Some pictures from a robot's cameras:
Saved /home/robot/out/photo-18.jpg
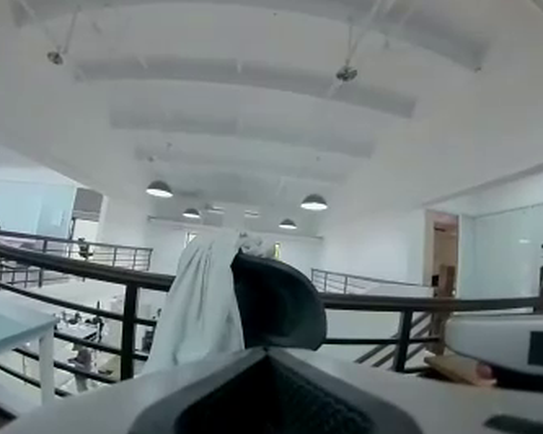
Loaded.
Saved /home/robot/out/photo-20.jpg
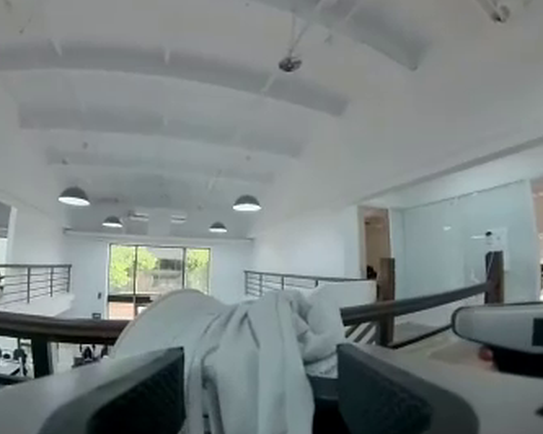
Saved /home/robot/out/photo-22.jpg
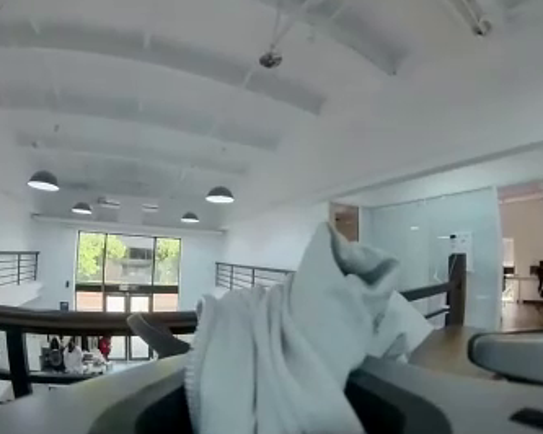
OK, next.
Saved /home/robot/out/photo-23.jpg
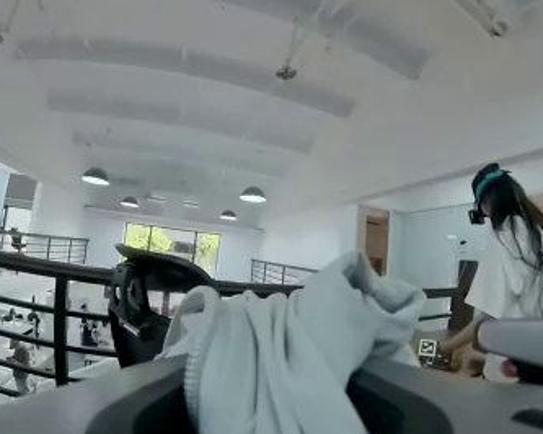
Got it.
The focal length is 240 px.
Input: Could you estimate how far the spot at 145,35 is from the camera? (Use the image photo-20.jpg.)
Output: approx. 9.2 feet
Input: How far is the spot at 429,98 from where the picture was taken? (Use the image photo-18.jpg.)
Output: approx. 12.7 feet
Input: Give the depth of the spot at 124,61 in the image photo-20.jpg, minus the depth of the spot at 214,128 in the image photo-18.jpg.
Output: -7.6 feet
